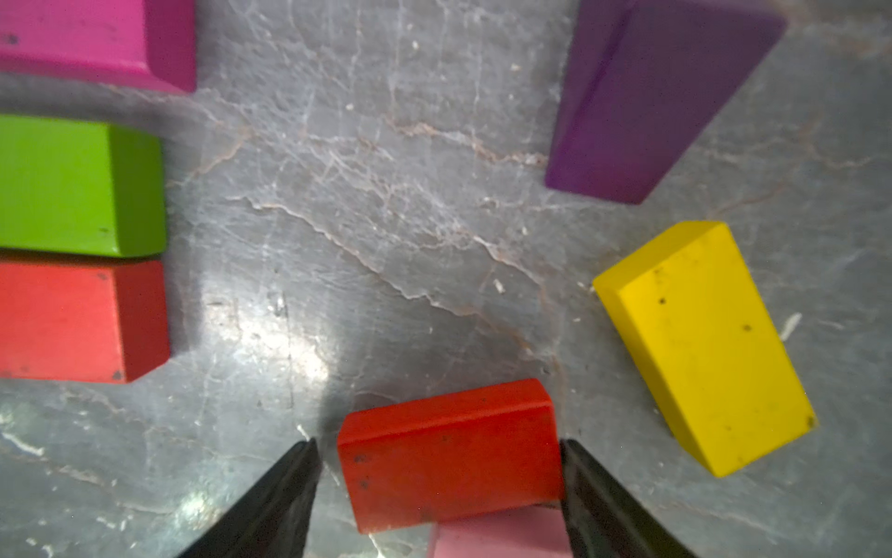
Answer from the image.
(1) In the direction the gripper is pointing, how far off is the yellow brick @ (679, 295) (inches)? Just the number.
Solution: 0.2
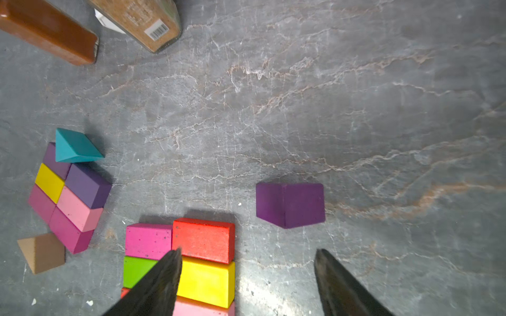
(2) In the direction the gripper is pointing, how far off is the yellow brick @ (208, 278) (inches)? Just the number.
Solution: 1.3
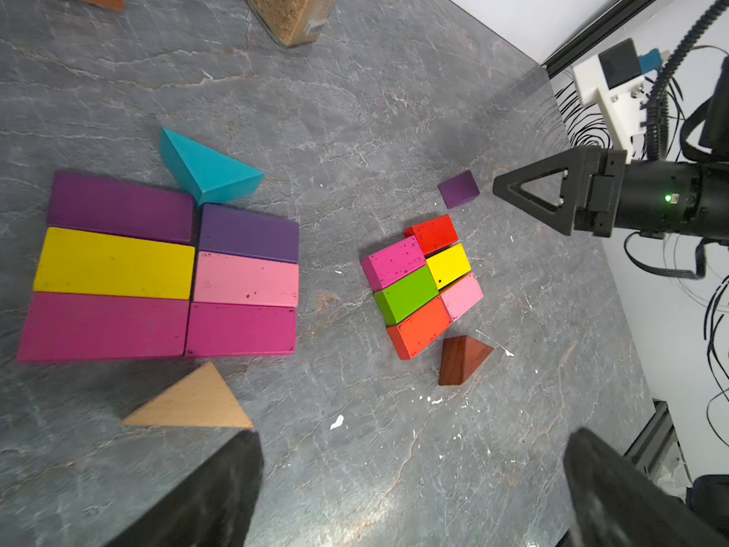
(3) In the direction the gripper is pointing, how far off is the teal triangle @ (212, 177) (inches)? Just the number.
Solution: 5.2
